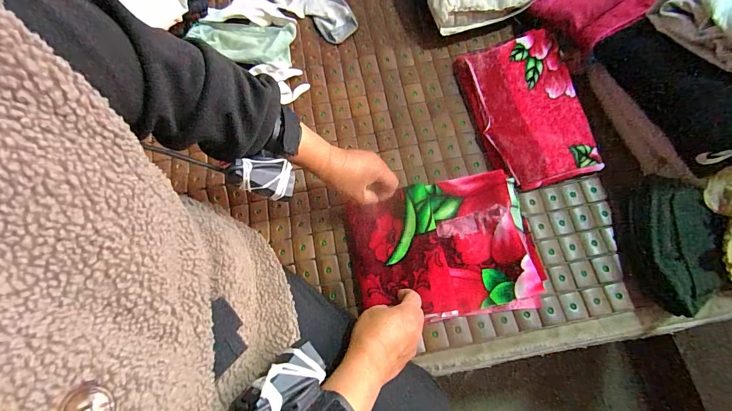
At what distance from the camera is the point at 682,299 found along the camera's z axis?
42.5 centimetres

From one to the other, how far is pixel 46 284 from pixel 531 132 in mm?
551

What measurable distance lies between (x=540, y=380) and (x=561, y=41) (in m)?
1.017

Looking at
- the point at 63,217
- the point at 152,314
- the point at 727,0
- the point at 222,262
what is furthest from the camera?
the point at 727,0

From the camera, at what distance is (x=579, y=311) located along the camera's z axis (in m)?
0.470

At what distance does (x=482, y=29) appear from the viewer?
593 mm

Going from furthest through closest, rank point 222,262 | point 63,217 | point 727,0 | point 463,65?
1. point 463,65
2. point 727,0
3. point 222,262
4. point 63,217

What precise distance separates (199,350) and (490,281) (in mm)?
366

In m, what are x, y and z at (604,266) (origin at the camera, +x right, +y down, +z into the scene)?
(0.333, 0.085, 0.488)

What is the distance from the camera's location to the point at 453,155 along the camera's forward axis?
0.549 metres

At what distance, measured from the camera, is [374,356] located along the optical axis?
351mm

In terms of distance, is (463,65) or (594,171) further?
(463,65)

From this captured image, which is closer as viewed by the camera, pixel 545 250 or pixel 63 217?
pixel 63 217

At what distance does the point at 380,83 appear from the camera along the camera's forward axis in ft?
1.969

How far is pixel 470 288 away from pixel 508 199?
134mm

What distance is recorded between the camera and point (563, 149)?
0.508 metres

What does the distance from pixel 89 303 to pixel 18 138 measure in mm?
79

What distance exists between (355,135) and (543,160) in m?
0.288

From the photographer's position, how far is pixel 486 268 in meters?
0.480

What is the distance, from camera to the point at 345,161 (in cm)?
43.1

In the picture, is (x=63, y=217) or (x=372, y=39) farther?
(x=372, y=39)

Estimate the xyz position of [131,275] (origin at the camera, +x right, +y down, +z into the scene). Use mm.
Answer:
(-119, 36, 178)

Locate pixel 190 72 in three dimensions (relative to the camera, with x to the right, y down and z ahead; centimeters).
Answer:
(-14.3, -10.9, 28.6)
